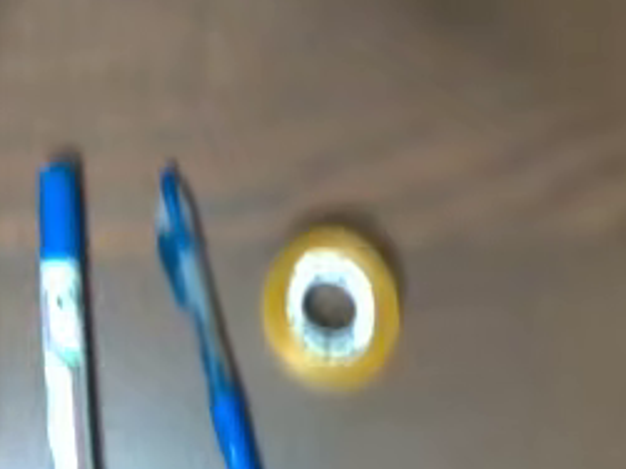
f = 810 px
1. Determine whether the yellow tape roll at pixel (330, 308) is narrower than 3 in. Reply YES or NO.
YES
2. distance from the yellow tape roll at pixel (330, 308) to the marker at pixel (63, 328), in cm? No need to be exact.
Best guess: 10 cm.
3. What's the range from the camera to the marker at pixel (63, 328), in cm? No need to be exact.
The camera is 31 cm from the marker at pixel (63, 328).
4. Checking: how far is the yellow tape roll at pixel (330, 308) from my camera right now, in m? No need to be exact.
It's 0.32 m away.
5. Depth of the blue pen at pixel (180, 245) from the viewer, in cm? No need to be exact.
Its depth is about 32 cm.
